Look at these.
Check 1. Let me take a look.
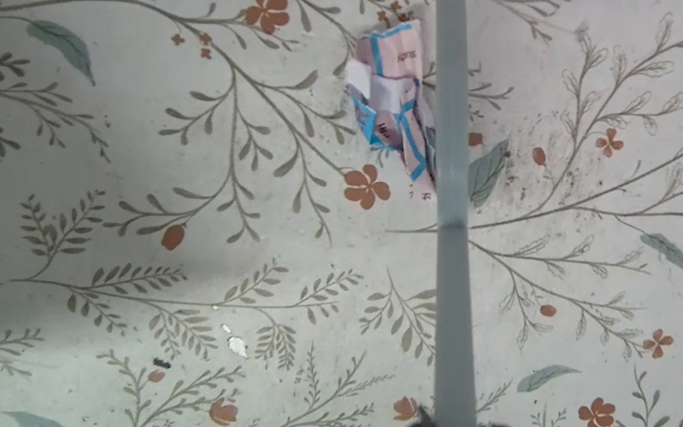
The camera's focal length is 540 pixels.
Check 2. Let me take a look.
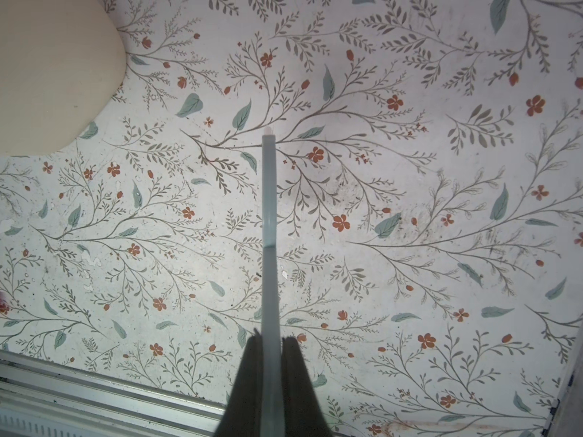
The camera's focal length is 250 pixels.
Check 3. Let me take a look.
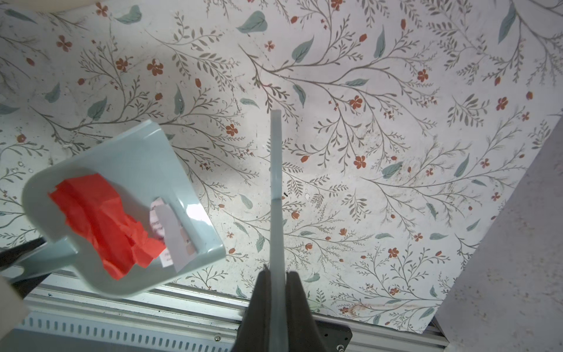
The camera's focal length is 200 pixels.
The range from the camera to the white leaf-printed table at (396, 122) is 0.266m.
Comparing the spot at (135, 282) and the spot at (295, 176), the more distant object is the spot at (295, 176).
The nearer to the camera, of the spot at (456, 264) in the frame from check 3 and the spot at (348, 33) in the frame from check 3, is the spot at (348, 33) in the frame from check 3.
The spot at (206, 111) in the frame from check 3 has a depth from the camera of 0.243m.
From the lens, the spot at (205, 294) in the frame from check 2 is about 0.305m away.
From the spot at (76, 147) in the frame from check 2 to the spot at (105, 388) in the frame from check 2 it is 0.320m.
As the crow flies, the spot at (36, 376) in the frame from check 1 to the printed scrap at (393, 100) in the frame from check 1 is 0.184m.
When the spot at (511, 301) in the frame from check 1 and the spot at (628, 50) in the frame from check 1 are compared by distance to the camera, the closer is the spot at (628, 50) in the frame from check 1.
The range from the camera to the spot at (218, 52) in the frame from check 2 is 0.255m.
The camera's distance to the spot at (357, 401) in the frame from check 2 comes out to 0.317m.
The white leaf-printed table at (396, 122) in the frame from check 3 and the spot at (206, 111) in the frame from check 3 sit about 0.249m from each other.
